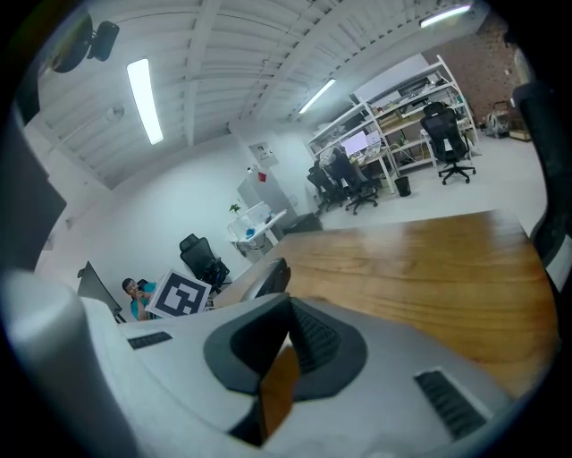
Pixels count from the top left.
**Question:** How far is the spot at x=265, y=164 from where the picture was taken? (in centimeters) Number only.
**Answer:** 250.9

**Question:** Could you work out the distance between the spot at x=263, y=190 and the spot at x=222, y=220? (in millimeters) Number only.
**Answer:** 864

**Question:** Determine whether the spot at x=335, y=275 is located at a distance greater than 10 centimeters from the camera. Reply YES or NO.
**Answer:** YES

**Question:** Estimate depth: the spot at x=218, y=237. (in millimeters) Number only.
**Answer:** 2065

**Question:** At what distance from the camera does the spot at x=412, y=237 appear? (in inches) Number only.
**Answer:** 10.4

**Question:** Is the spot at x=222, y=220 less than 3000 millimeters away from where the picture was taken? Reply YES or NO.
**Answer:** YES

